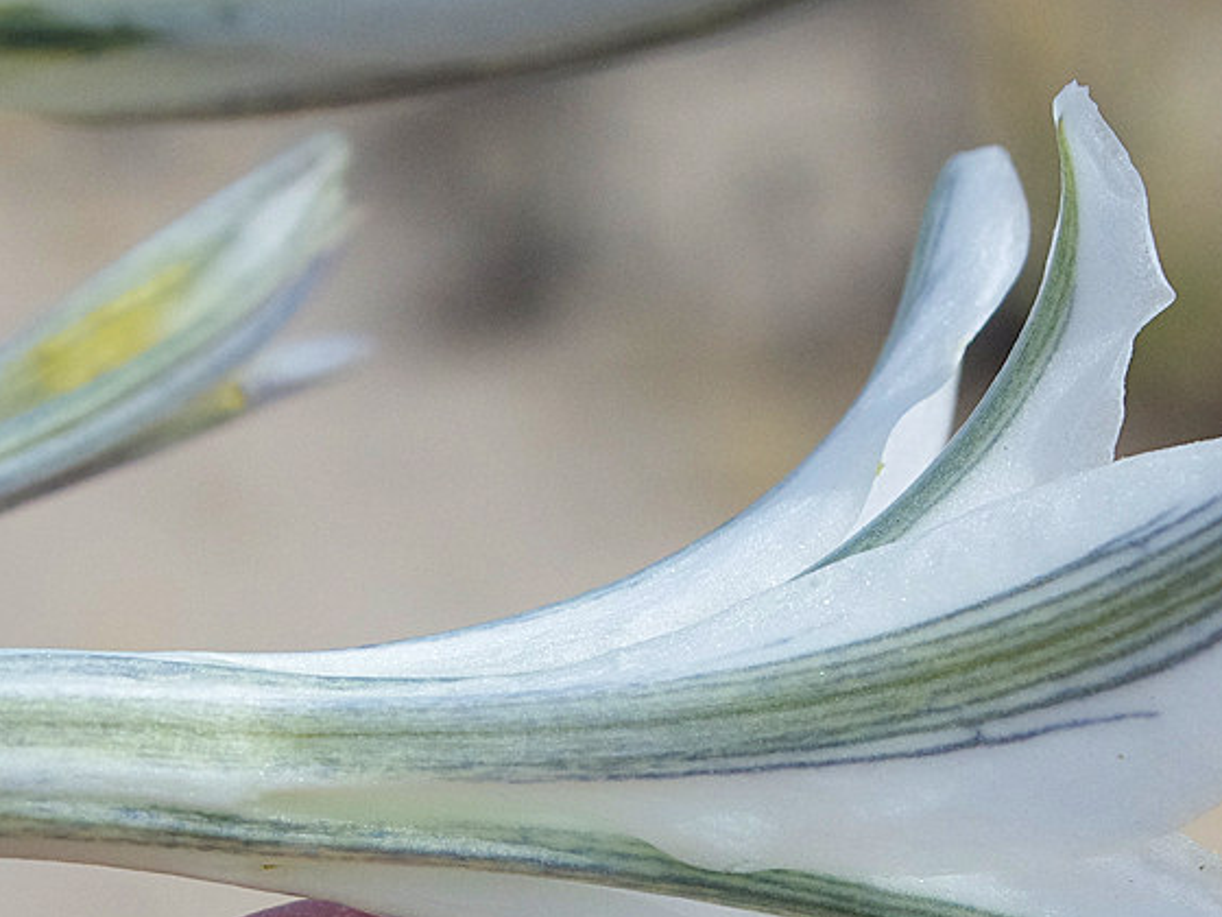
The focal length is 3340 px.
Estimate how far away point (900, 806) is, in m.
0.113
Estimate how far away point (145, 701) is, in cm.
11.4
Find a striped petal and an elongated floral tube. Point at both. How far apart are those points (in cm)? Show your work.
Striped petal: pixel (806, 496), depth ≈ 12.6 cm
Elongated floral tube: pixel (775, 747), depth ≈ 11.3 cm
Gap across the image ≈ 1.0 cm
Depth gap = 12.6 - 11.3 = 1.3 cm
Total distance = sqrt(gap across the image^2 + depth gap^2) = sqrt(1.0^2 + 1.3^2) = 1.6 cm
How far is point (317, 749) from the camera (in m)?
0.115
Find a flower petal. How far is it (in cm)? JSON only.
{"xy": [677, 743], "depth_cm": 11.3}
